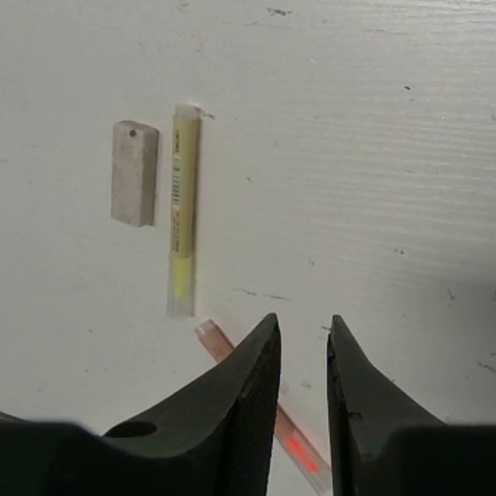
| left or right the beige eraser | left |
